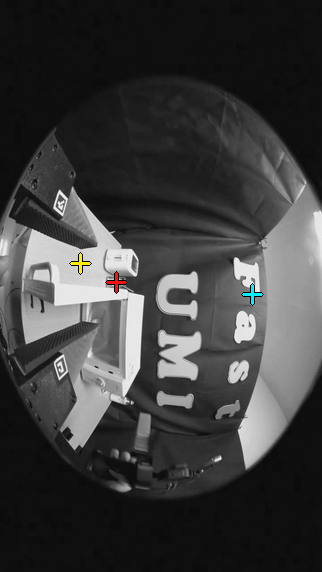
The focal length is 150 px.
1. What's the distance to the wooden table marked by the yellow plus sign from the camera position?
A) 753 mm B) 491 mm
B
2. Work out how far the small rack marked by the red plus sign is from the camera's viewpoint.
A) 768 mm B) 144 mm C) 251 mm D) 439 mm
A
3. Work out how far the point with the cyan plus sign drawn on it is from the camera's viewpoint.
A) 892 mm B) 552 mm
A
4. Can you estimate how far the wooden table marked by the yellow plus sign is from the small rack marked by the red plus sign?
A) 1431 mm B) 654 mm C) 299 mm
C
